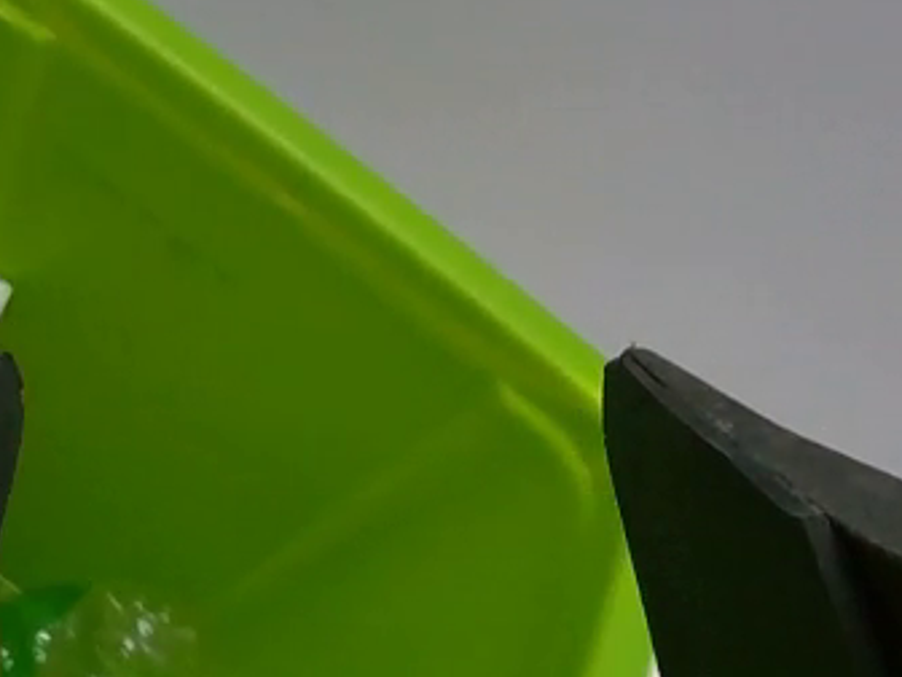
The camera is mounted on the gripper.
remaining fingertip advance to the bin located at column 307, row 425 - 4.0 inches
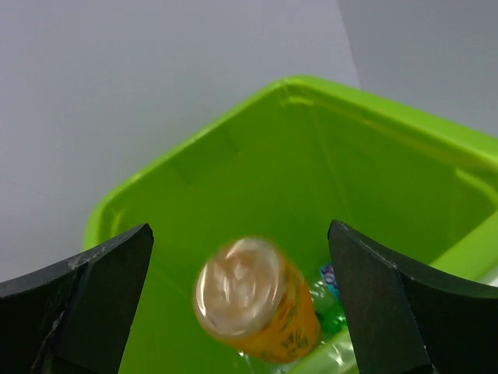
remaining fingertip advance to the bin located at column 313, row 151 - 7.9 inches
